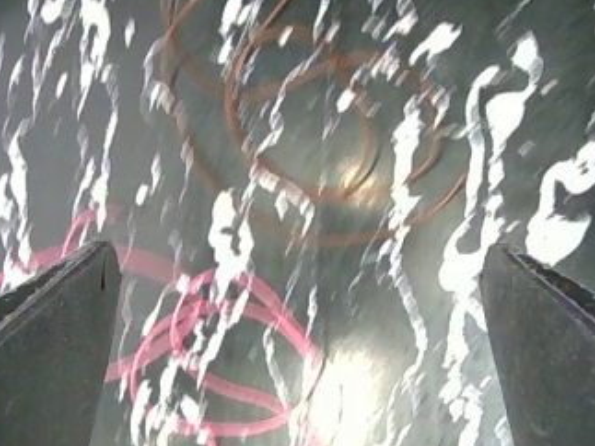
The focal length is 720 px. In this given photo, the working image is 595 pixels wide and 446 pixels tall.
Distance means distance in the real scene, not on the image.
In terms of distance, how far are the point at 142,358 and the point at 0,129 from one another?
0.176 meters

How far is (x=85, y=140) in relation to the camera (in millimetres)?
437

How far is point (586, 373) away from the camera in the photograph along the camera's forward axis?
0.095m

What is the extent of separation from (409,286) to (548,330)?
248 mm

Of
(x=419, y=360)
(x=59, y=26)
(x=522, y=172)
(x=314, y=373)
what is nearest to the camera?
(x=522, y=172)

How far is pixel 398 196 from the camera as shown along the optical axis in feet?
1.167

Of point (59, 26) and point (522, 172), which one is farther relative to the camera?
point (59, 26)

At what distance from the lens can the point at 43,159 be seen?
45.2cm

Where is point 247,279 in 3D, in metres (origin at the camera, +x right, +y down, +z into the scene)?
(-0.027, 0.030, 0.395)

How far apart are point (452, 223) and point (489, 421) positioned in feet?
0.309

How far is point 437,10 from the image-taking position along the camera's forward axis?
34.0 cm

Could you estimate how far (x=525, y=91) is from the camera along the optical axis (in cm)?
32.6

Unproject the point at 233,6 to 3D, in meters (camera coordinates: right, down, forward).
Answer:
(-0.035, -0.118, 0.387)

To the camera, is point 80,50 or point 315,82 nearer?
point 315,82

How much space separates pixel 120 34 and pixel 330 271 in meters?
0.188

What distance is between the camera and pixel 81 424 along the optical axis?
0.417 ft

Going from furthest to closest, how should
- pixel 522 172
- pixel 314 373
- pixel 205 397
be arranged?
pixel 205 397 → pixel 314 373 → pixel 522 172

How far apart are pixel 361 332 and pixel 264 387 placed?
66mm

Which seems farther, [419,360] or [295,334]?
[295,334]

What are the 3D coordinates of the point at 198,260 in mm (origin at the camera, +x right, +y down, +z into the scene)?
(-56, 21, 408)

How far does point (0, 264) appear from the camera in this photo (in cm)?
47.3

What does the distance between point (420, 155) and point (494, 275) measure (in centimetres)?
21.0

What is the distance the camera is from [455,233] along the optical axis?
13.60 inches
